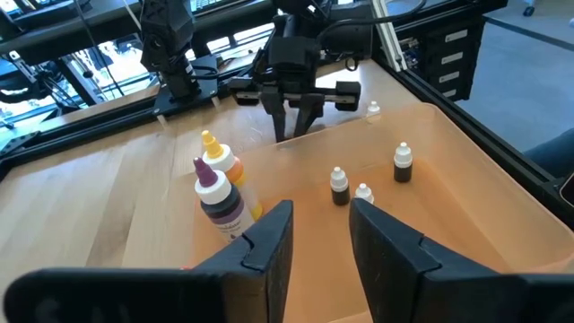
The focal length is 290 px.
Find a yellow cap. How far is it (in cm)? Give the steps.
Pixel: (213, 148)
Endpoints: (207, 130), (217, 157)
Size in pixels = √((217 − 207)² + (157 − 130)²) = 29 px
True size ≈ 2.5 cm
Depth = focal length × true size ÷ size in pixels = 290 × 2.5 ÷ 29 = 25.0 cm
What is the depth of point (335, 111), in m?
0.446
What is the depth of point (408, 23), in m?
0.554
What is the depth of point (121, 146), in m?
0.519
